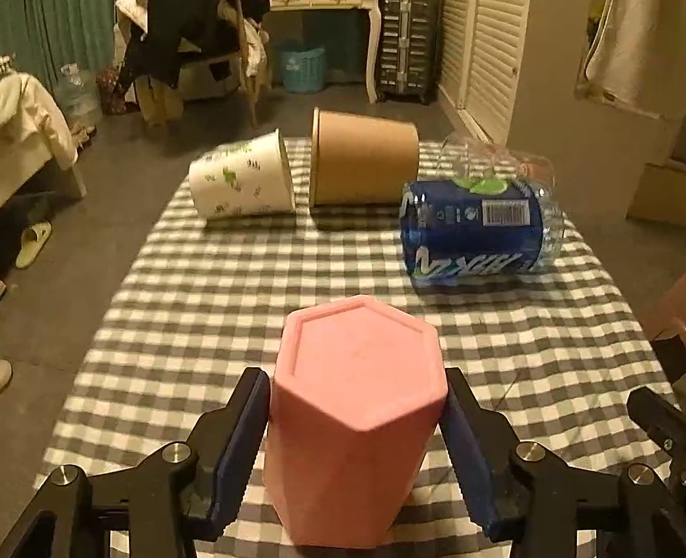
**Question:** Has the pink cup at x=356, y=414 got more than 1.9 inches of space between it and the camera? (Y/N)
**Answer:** Y.

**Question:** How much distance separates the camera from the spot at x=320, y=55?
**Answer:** Approx. 215.1 centimetres.

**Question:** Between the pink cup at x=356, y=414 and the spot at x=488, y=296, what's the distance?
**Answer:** Approx. 19.9 centimetres.

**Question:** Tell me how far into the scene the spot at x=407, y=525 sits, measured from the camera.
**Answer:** Approx. 15.7 centimetres.

